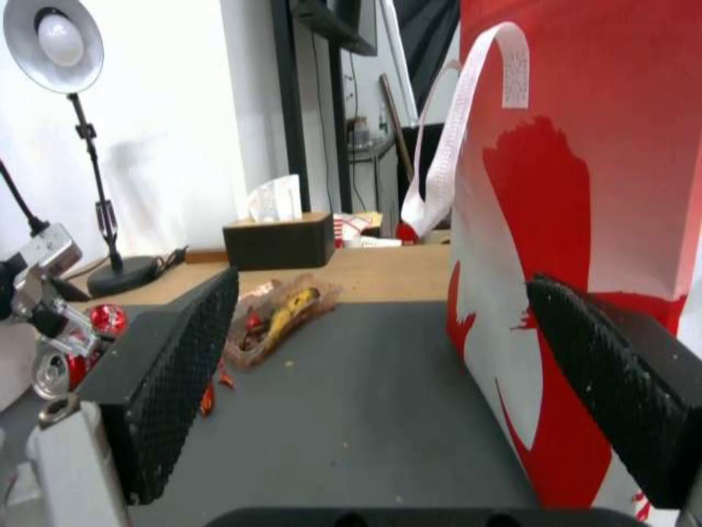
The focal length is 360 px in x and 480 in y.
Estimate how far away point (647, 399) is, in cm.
7.4
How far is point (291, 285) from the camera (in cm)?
62.1
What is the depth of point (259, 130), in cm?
93.1
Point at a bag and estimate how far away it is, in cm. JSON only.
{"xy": [569, 180], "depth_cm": 18.0}
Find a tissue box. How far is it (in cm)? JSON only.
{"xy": [298, 244], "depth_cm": 74.9}
